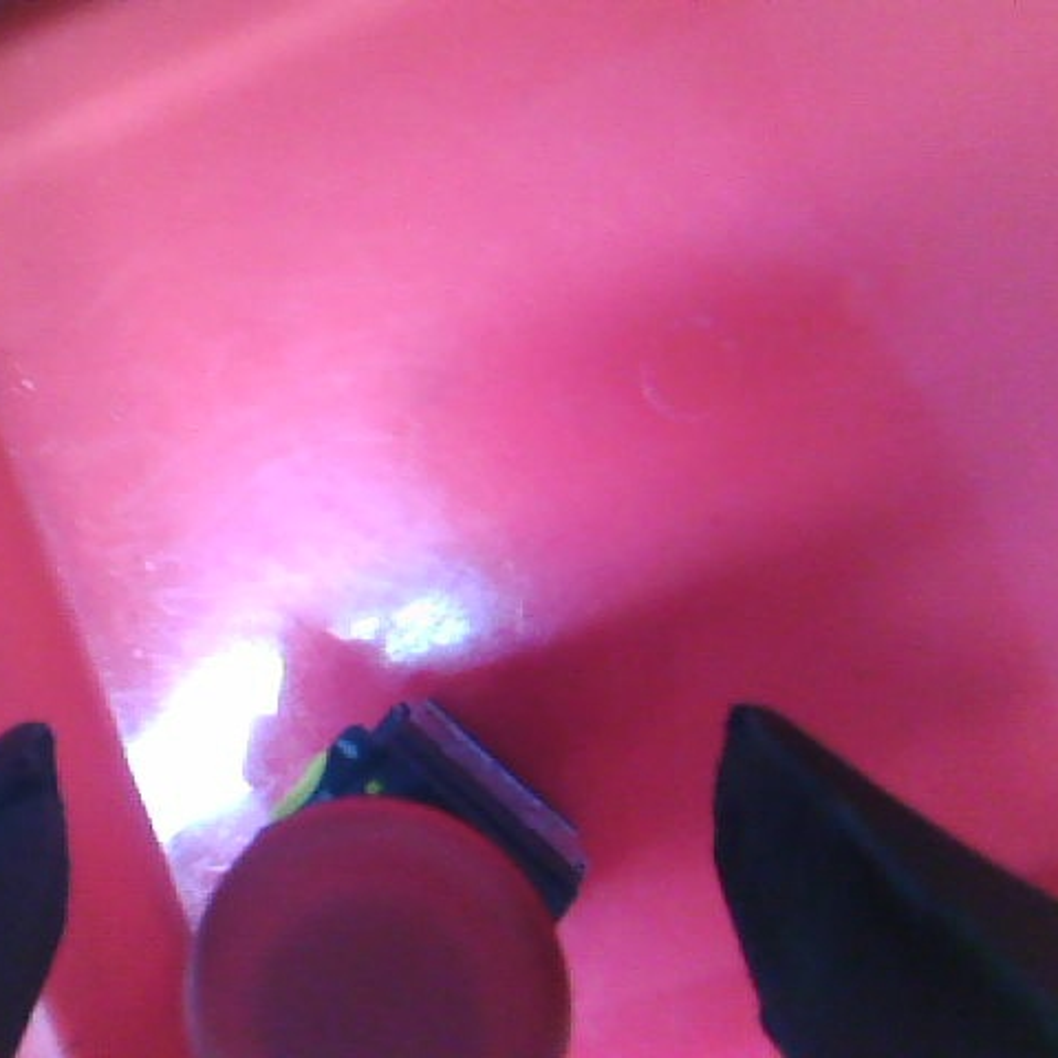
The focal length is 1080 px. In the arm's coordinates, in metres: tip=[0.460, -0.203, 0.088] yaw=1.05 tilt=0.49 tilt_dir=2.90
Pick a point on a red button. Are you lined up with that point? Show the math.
Red button: at (382, 929)
Where the gripper would land: (413, 801)
Gap right in the image ≈ -0.001 m
Gap up in the image ≈ -0.009 m
Image right, in the arm's axes = (cos(yaw), sin(yaw)) = (cos(1.05), sin(1.05)) = (0.498, 0.867)
Image up, in the arm's axes = (-sin(yaw), cos(yaw)) = (-0.867, 0.498)
Move = gap right · image right + gap up · image up = -0.001 · (0.498, 0.867) + (-0.009) · (-0.867, 0.498) = (0.007, -0.005) m
Target = tip + move = (0.460, -0.203) + (0.007, -0.005) = (0.467, -0.208) m
Length of the move = √(0.007² + (-0.005)²) = 0.009 m
Lined up (within 0.02 m)? 0.009 < 0.02, so yes
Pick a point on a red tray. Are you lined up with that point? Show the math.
Red tray: at (613, 355)
Where the gripper would land: (413, 801)
Gap right in the image ≈ 0.026 m
Gap up in the image ≈ 0.062 m
Image right, in the arm's axes = (cos(yaw), sin(yaw)) = (cos(1.05), sin(1.05)) = (0.498, 0.867)
Image up, in the arm's axes = (-sin(yaw), cos(yaw)) = (-0.867, 0.498)
Move = gap right · image right + gap up · image up = 0.026 · (0.498, 0.867) + 0.062 · (-0.867, 0.498) = (-0.041, 0.053) m
Target = tip + move = (0.460, -0.203) + (-0.041, 0.053) = (0.419, -0.150) m
Length of the move = √((-0.041)² + 0.053²) = 0.067 m
Lined up (within 0.02 m)? 0.067 ≥ 0.02, so no
